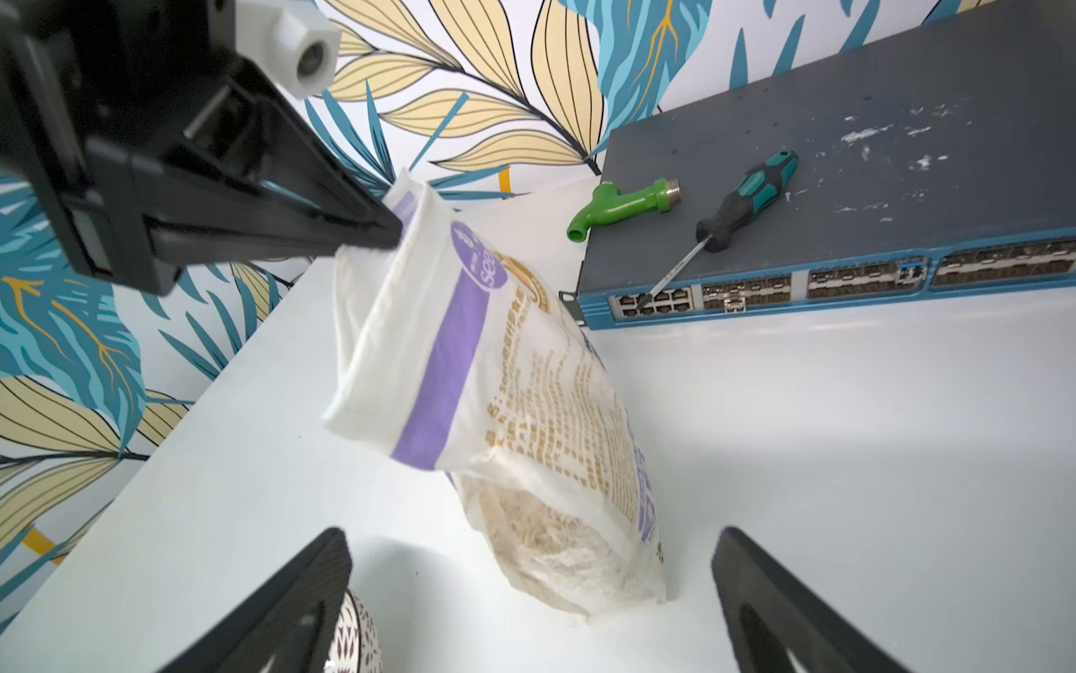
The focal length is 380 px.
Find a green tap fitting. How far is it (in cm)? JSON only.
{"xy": [622, 208], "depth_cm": 35.5}
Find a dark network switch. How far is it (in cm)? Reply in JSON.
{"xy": [873, 174], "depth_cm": 27.9}
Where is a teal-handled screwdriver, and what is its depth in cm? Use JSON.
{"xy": [746, 197], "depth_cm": 28.2}
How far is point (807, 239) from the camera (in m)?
0.267
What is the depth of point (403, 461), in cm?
11.6
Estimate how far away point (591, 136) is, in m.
0.526
